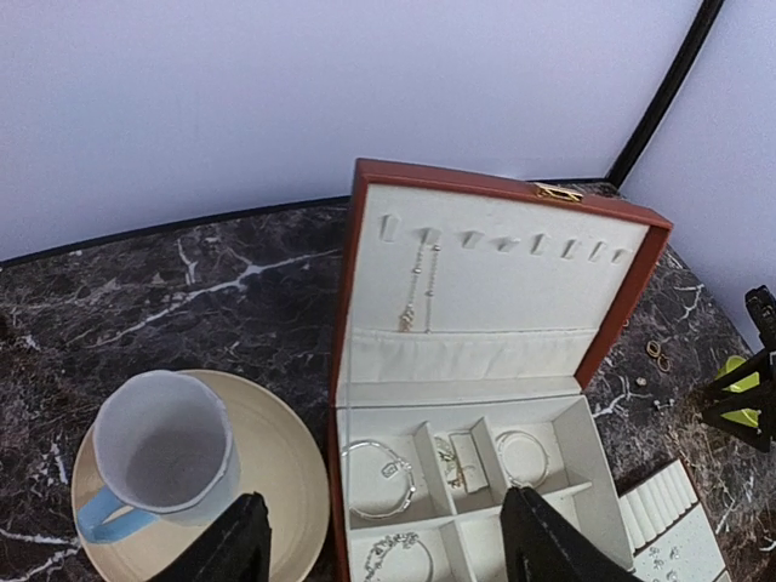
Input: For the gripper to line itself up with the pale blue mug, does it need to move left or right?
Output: left
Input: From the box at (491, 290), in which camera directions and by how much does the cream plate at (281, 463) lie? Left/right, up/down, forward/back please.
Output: left 15.2 centimeters, down 13.4 centimeters, forward 2.3 centimeters
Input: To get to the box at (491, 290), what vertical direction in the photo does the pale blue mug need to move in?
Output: up
